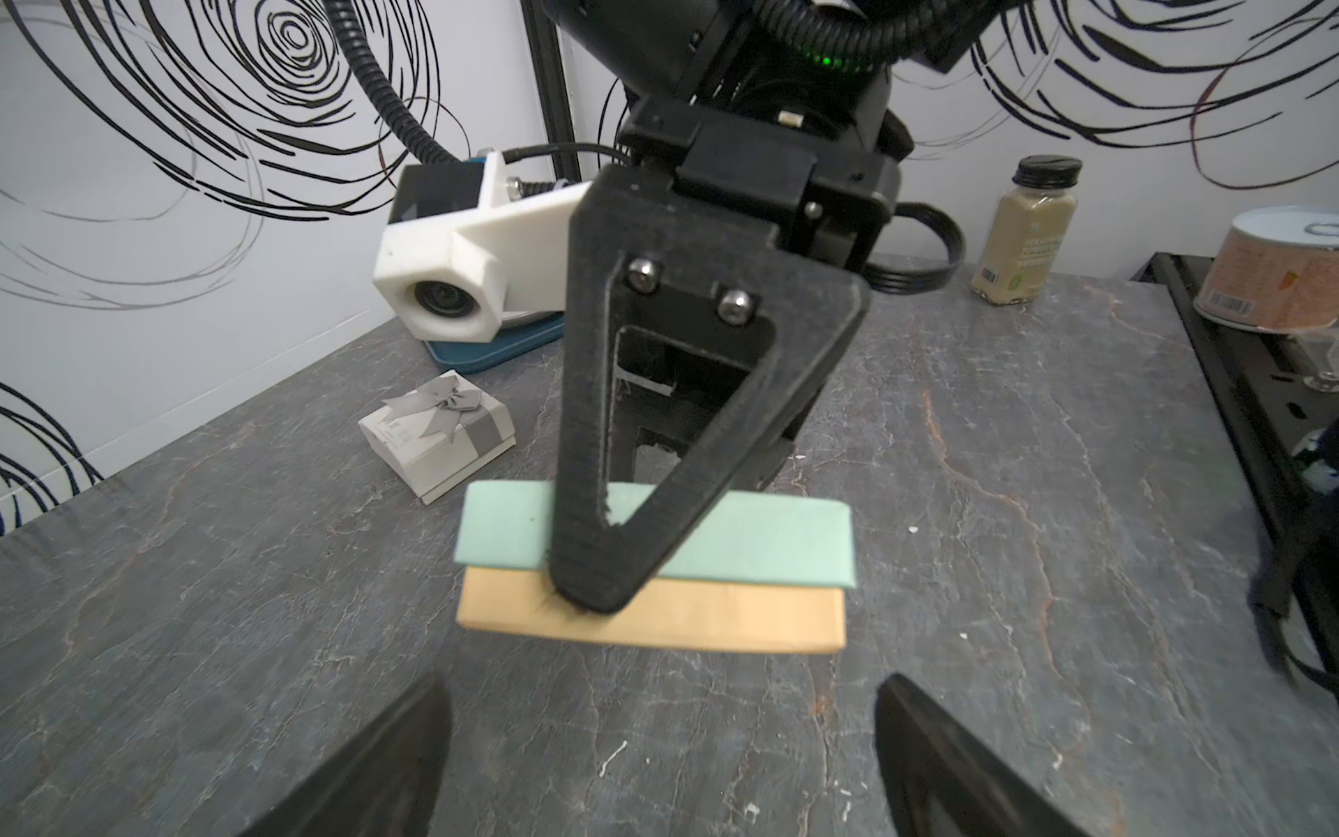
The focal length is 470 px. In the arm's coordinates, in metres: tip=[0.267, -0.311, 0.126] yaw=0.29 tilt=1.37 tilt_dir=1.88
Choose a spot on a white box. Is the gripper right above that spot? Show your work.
White box: pixel (434, 460)
Going straight down, the gripper lands at: (666, 686)
Offset right in the image ≈ -0.159 m
Offset up in the image ≈ 0.182 m
Image right, in the arm's axes = (cos(yaw), sin(yaw)) = (cos(0.29), sin(0.29)) = (0.958, 0.286)
Image up, in the arm's axes = (-sin(yaw), cos(yaw)) = (-0.286, 0.958)
Move = offset right × image right + offset up × image up = -0.159 × (0.958, 0.286) + 0.182 × (-0.286, 0.958) = (-0.204, 0.129) m
Target = tip + move = (0.267, -0.311) + (-0.204, 0.129) = (0.063, -0.182) m
Distance to move = √((-0.204)² + 0.129²) = 0.241 m
Lined up (within 0.02 m)? 0.241 ≥ 0.02, so no
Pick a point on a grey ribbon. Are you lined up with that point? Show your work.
Grey ribbon: pixel (457, 405)
Going straight down, the gripper lands at: (666, 686)
Offset right in the image ≈ -0.153 m
Offset up in the image ≈ 0.220 m
Image right, in the arm's axes = (cos(yaw), sin(yaw)) = (cos(0.29), sin(0.29)) = (0.958, 0.286)
Image up, in the arm's axes = (-sin(yaw), cos(yaw)) = (-0.286, 0.958)
Move = offset right × image right + offset up × image up = -0.153 × (0.958, 0.286) + 0.220 × (-0.286, 0.958) = (-0.209, 0.167) m
Target = tip + move = (0.267, -0.311) + (-0.209, 0.167) = (0.058, -0.144) m
Distance to move = √((-0.209)² + 0.167²) = 0.268 m
Lined up (within 0.02 m)? 0.268 ≥ 0.02, so no
